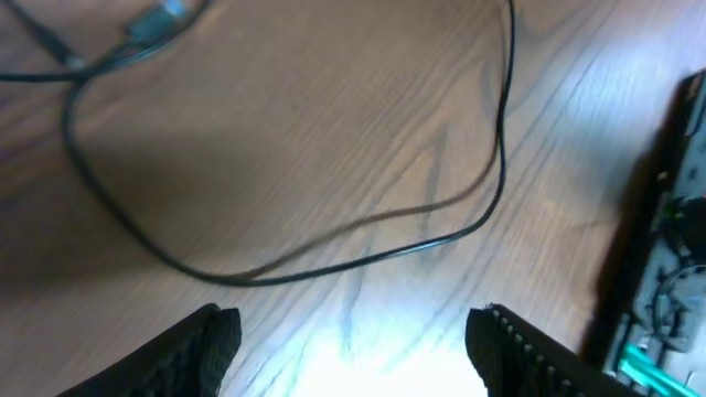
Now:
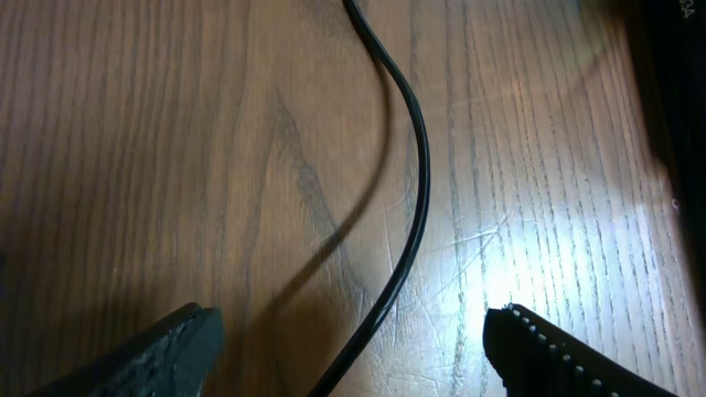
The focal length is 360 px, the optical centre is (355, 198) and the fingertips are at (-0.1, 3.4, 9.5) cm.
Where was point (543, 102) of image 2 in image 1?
[559, 221]
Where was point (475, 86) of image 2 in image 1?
[532, 192]
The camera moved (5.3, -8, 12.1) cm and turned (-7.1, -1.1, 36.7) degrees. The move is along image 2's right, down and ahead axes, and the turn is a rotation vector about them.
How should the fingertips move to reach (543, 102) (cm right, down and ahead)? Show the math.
Same point in image 1: (559, 221)
Lens distortion: small
With the camera's turn undone = (559, 221) rotated by (7.1, 1.1, -36.7) degrees = (531, 46)
Parallax in y = 46 − 102 = -56 px
Pixels from centre = 46 − 198 = -152 px
Depth = (focal length × move down − pixels from centre × move ahead) / parallax = (360 × (-8) − (-152) × 12.1) / (-56) = (-2880 − (-1839.2)) / (-56) = -1040.8 / (-56) = 18.6 cm
Right of the camera ≈ 9.8 cm
Down from the camera ≈ -5.1 cm
From the fingertips = (right, down, depth) − fingertips = (9.8, -5.1, 18.6) − (-0.1, 3.4, 9.5) = (9.9, -8.5, 9.1) cm
Is that point where the fingertips would close? no
